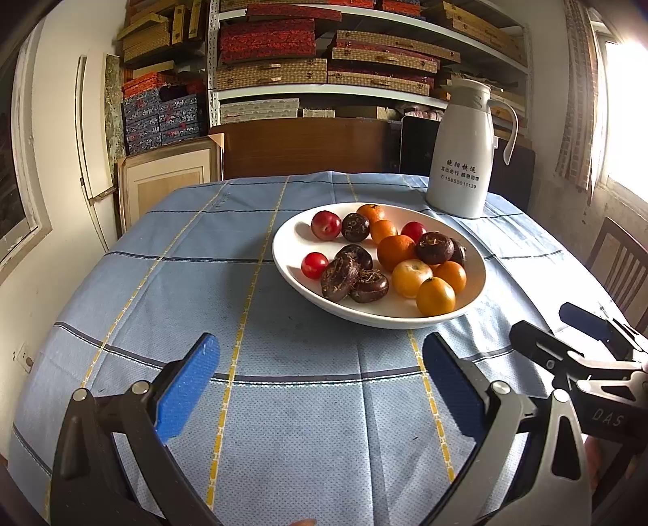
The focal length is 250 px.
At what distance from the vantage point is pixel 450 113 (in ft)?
1.271

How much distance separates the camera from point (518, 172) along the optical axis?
3.439 ft

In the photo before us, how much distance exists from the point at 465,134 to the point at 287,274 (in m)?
0.442

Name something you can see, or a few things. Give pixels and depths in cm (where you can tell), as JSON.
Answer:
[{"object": "white bowl", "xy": [292, 239], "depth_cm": 31.0}, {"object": "white thermos jug", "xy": [460, 150], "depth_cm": 39.8}, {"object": "wooden chair", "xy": [620, 267]}]

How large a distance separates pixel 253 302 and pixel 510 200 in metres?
1.587

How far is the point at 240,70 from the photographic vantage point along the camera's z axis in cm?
85.9

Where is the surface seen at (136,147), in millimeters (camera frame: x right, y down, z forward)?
(-1075, -696, 1032)

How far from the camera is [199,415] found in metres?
0.147

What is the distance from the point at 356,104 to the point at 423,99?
361 mm

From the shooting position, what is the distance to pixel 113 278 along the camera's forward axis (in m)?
0.268

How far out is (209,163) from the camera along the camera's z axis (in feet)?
3.402

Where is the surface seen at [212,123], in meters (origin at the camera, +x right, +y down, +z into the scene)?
(-0.543, -0.715, 1.011)

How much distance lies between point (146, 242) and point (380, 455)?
43.5 cm

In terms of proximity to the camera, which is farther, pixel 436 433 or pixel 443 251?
pixel 443 251

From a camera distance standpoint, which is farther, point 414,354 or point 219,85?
point 219,85

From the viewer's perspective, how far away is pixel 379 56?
0.845 m

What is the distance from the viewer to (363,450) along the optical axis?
133 mm

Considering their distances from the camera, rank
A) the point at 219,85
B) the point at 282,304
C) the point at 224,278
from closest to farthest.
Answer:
the point at 282,304, the point at 224,278, the point at 219,85
